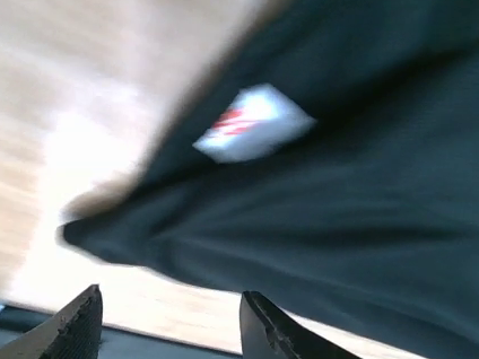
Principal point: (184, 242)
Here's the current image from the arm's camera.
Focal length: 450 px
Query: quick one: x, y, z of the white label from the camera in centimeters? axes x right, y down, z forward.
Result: (2.7, -4.1, 15.0)
